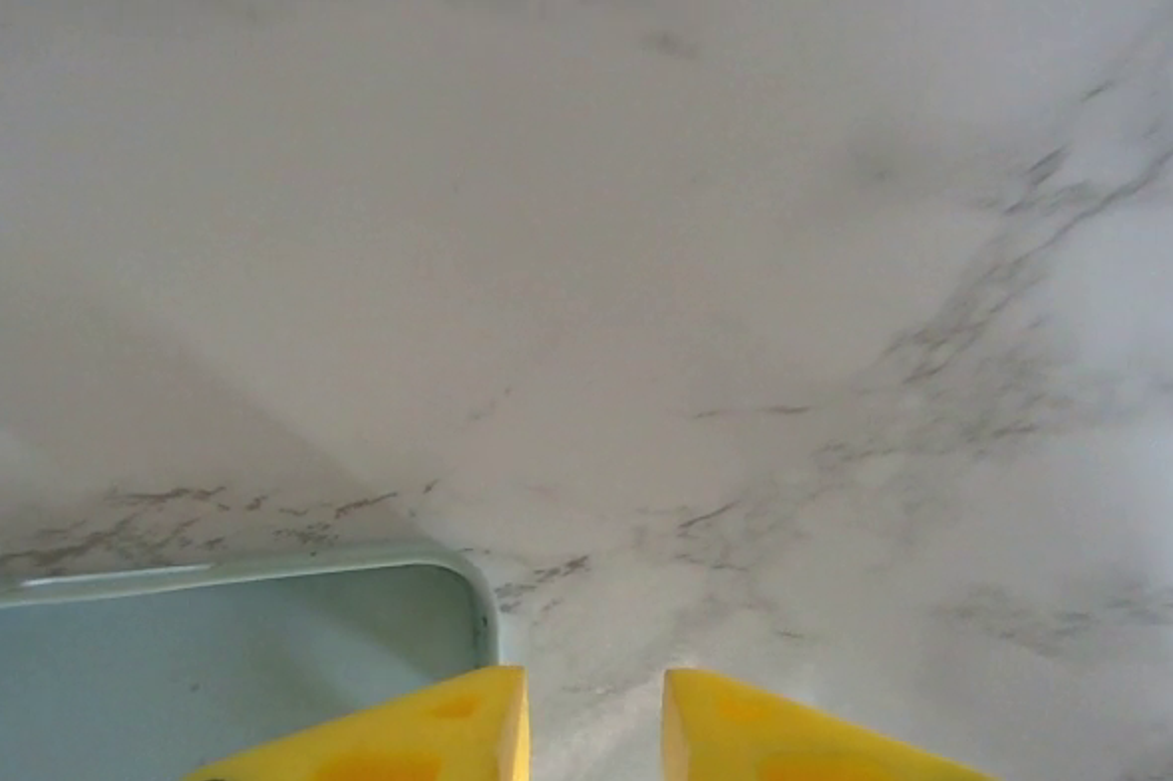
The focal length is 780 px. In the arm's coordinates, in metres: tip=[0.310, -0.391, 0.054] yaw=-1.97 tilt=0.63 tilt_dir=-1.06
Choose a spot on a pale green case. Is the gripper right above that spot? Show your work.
Pale green case: pixel (195, 660)
Going straight down, the gripper lands at: (498, 633)
Gap right in the picture: about -0.046 m
Gap up in the picture: about -0.001 m
Picture right, in the arm's axes = (cos(yaw), sin(yaw)) = (cos(-1.97), sin(-1.97)) = (-0.389, -0.921)
Picture up, in the arm's axes = (-sin(yaw), cos(yaw)) = (0.921, -0.389)
Move = gap right * picture right + gap up * picture up = -0.046 * (-0.389, -0.921) + (-0.001) * (0.921, -0.389) = (0.017, 0.043) m
New position = tip + move = (0.310, -0.391) + (0.017, 0.043) = (0.327, -0.348) m
Length of the move = sqrt(0.017^2 + 0.043^2) = 0.046 m
Lined up (within 0.02 m)? 0.046 >= 0.02, so no
